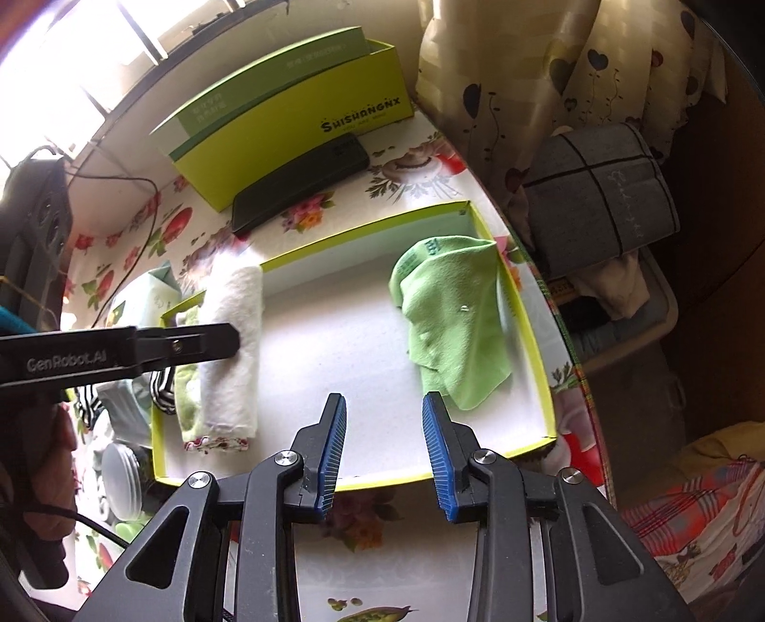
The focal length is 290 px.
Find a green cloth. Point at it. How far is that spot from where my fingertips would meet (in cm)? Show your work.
Where the fingertips would meet: pixel (384, 406), depth ≈ 12.9 cm
Green cloth: pixel (442, 283), depth ≈ 15.1 cm
Forward = object depth - fingertip depth = 15.1 - 12.9 = 2.2 cm
Right of the fingertips ≈ 3.1 cm
Down from the fingertips ≈ -5.8 cm
Distance = √(forward² + right² + down²) = √(2.2² + 3.1² + (-5.8)²) = 6.9 cm
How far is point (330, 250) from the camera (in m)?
0.199
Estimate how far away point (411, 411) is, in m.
0.168
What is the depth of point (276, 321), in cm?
21.8
